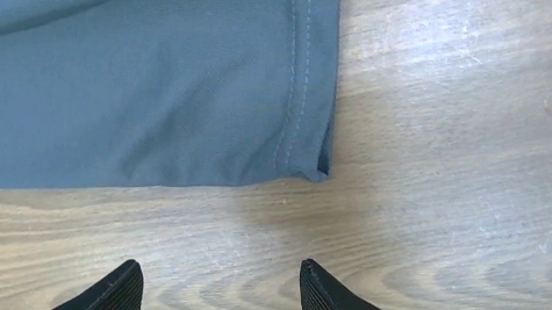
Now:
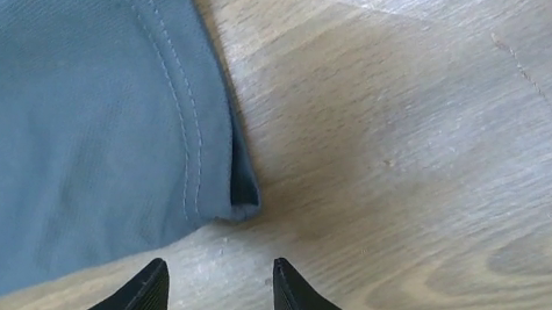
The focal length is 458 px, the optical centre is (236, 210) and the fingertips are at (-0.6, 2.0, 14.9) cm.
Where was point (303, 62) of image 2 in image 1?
[402, 77]
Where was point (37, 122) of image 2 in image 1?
[168, 53]
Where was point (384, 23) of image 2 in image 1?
[471, 68]
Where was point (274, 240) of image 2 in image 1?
[327, 209]
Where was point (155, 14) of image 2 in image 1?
[307, 2]
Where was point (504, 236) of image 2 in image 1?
[505, 255]
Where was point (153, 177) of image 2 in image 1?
[251, 127]
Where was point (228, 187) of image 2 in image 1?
[318, 152]
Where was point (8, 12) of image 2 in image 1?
out of view
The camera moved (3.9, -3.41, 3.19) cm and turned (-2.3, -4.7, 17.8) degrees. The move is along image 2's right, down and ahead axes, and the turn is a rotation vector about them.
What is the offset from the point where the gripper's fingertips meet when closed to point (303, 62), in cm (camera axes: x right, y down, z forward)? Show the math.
Match in image 1: (402, 77)
Lens distortion: small
Corrected for the turn = (402, 77) rotated by (2.3, 4.7, -17.8) degrees = (394, 0)
Disparity in x = 394 - 303 = 91 px
Pixels from centre = 394 - 236 = 158 px
Depth = (focal length * move right - pixels from centre * move ahead) / disparity = (458 * 3.9 - 158 * 3.19) / 91 = (1786.2 - 504.02) / 91 = 1282.18 / 91 = 14.1 cm
Right of the camera = (x - centre x) * depth / focal length = (303 - 236) * 14.1 / 458 = 2.1 cm
Down from the camera = (y - centre y) * depth / focal length = (62 - 210) * 14.1 / 458 = -4.6 cm
Offset = (right, down, depth) - fingertips = (2.1, -4.6, 14.1) - (-0.6, 2.0, 14.9) = (2.7, -6.6, -0.8) cm
Between the fingers? no
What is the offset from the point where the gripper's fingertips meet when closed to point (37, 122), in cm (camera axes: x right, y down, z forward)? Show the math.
Match in image 1: (168, 53)
Lens distortion: small
Corrected for the turn = (168, 53) rotated by (2.3, 4.7, -17.8) degrees = (157, 57)
Disparity in x = 157 - 37 = 120 px
Pixels from centre = 157 - 236 = -79 px
Depth = (focal length * move right - pixels from centre * move ahead) / disparity = (458 * 3.9 - (-79) * 3.19) / 120 = (1786.2 - (-252.01)) / 120 = 2038.21 / 120 = 17.0 cm
Right of the camera = (x - centre x) * depth / focal length = (37 - 236) * 17.0 / 458 = -7.4 cm
Down from the camera = (y - centre y) * depth / focal length = (122 - 210) * 17.0 / 458 = -3.3 cm
Offset = (right, down, depth) - fingertips = (-7.4, -3.3, 17.0) - (-0.6, 2.0, 14.9) = (-6.8, -5.3, 2.1) cm
Between the fingers? no
